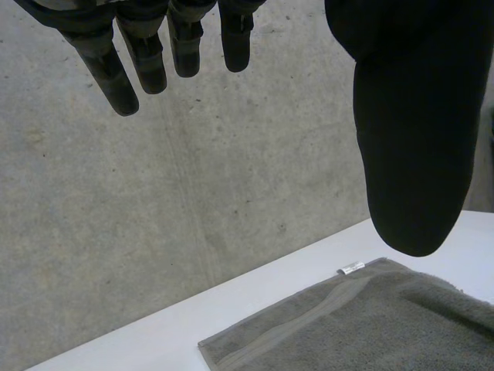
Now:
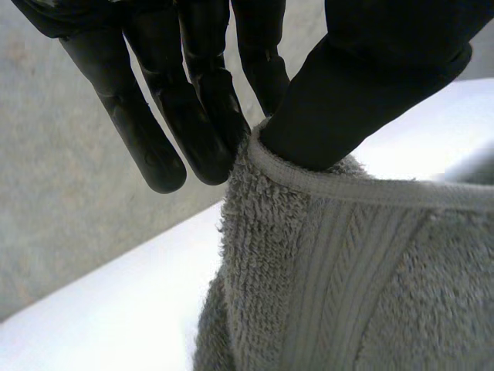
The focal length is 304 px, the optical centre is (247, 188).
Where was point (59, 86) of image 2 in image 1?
[64, 169]
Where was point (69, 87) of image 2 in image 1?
[73, 171]
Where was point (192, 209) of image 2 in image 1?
[166, 299]
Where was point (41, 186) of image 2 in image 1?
[17, 262]
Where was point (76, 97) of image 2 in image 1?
[77, 181]
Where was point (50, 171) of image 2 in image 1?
[32, 248]
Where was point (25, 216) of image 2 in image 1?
out of view
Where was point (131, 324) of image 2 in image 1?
out of view
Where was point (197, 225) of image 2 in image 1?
[169, 318]
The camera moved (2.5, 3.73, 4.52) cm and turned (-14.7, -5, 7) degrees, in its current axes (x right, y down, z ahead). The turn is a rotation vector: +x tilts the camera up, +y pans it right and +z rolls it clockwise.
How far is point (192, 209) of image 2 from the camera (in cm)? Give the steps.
Match in image 1: (166, 299)
Lens distortion: small
With the camera's turn undone = (166, 299) rotated by (14.7, 5, -7) degrees = (206, 222)
Disparity in x = 206 − 192 = 14 px
Pixels from centre = 206 − 247 = -41 px
Depth = (focal length × move right − pixels from centre × move ahead) / disparity = (304 × 2.5 − (-41) × 4.52) / 14 = (760 − (-185.32)) / 14 = 945.32 / 14 = 67.5 cm
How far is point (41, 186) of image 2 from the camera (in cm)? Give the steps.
Match in image 1: (17, 262)
Lens distortion: small
With the camera's turn undone = (17, 262) rotated by (14.7, 5, -7) degrees = (69, 204)
Disparity in x = 69 − 41 = 28 px
Pixels from centre = 69 − 247 = -178 px
Depth = (focal length × move right − pixels from centre × move ahead) / disparity = (304 × 2.5 − (-178) × 4.52) / 28 = (760 − (-804.56)) / 28 = 1564.56 / 28 = 55.9 cm
